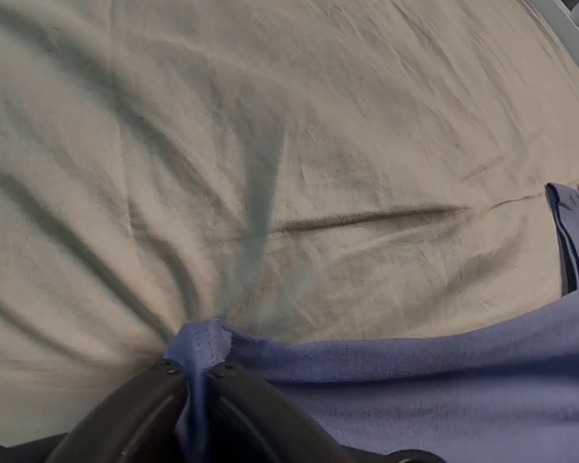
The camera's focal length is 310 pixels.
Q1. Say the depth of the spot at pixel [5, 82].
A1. 80 mm

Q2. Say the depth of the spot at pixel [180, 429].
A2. 79 mm

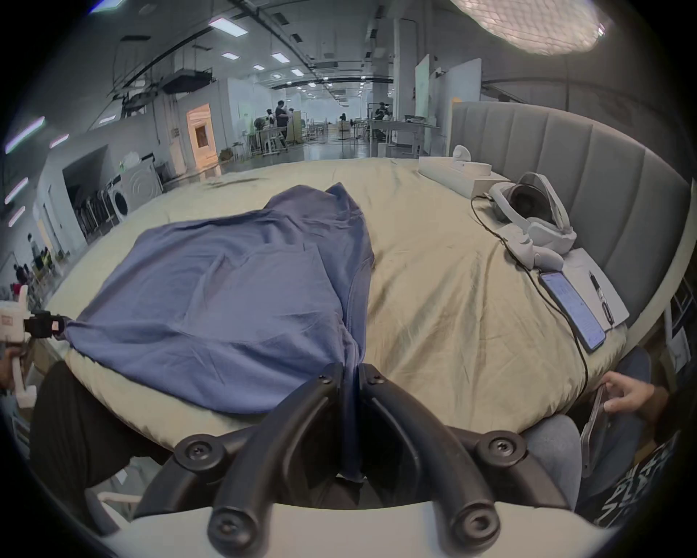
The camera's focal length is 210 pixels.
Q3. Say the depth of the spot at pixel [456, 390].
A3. 150 mm

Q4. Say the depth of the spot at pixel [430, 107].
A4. 2615 mm

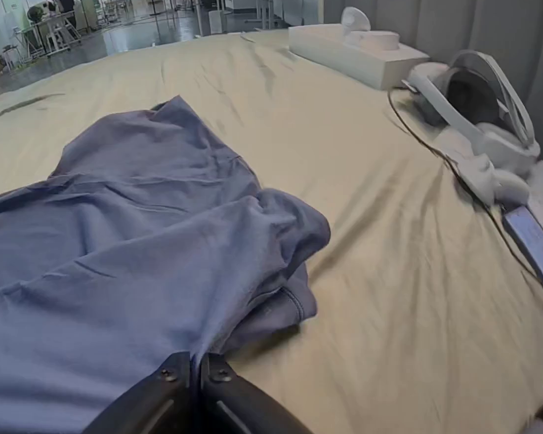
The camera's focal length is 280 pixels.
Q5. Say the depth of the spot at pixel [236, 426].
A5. 63 mm

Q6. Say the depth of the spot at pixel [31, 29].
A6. 3523 mm

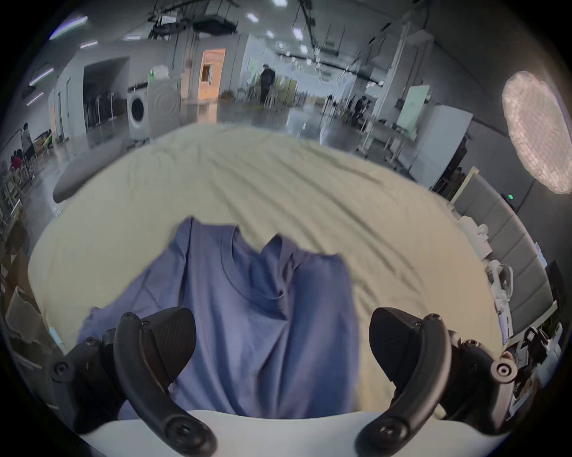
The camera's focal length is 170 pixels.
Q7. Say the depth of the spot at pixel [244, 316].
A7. 190 mm

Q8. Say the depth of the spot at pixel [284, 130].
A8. 2740 mm

